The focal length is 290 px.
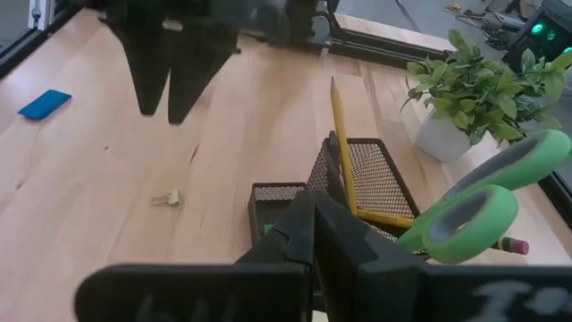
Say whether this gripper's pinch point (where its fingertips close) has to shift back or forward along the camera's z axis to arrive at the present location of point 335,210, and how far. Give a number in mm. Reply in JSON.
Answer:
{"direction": "back", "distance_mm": 22}

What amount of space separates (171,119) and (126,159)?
0.099 m

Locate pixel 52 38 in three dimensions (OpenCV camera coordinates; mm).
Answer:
(-321, -166, 393)

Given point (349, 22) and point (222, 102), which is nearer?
point (222, 102)

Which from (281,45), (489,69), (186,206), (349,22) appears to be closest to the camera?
(186,206)

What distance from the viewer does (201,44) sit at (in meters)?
0.205

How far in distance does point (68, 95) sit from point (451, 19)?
4053 mm

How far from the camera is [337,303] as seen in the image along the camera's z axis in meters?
0.073

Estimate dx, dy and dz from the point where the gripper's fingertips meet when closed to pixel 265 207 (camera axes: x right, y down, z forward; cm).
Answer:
(-3.0, 2.8, 17.2)

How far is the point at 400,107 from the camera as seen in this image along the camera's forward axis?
46.5cm

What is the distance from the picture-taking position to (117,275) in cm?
3.4

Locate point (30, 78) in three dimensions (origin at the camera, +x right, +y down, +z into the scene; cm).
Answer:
(-30.1, -9.6, 33.8)

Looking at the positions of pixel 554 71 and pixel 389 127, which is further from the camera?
pixel 389 127

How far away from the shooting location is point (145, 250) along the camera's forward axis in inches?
9.47

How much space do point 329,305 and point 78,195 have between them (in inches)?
10.53

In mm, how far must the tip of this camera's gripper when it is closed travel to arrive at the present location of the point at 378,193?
131

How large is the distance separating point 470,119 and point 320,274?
0.300m

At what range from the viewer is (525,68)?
1.016 ft

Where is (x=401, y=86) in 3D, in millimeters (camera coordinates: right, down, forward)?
(204, -130, 511)

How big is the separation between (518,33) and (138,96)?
4016 millimetres

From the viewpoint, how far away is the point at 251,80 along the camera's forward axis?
428 millimetres

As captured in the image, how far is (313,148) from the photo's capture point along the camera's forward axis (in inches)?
14.24

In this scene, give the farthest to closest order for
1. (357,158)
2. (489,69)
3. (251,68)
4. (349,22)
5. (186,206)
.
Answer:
(349,22) > (251,68) > (489,69) > (186,206) > (357,158)

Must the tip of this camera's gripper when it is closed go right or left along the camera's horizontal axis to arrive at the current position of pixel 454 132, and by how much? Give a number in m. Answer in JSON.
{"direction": "right", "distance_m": 0.191}

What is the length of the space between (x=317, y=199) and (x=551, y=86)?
0.330 m

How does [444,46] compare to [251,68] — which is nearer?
[251,68]

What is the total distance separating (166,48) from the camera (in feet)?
0.789
